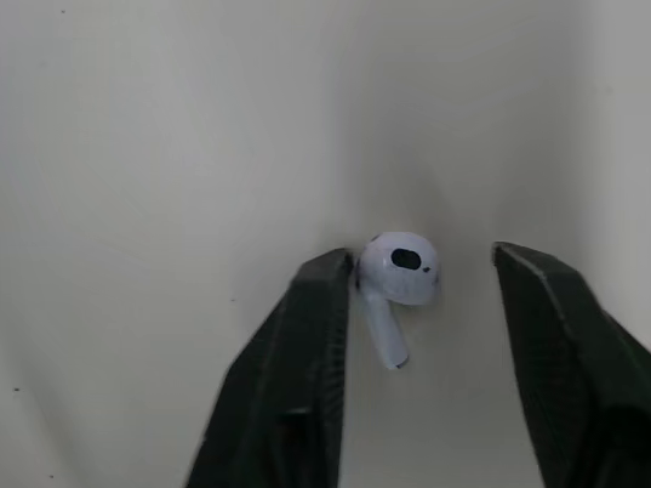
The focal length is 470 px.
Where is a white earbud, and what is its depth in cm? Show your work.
Location: (398, 267)
Edge pixels: (397, 232), (397, 367)
Apparent span = 367 - 232 = 135 px
True span ~ 3.0 cm
Depth = focal length * true span / apparent span = 470 * 3.0 / 135 = 10.4 cm
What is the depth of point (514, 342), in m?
0.085
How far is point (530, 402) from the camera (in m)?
0.078
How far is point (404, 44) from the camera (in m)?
0.094
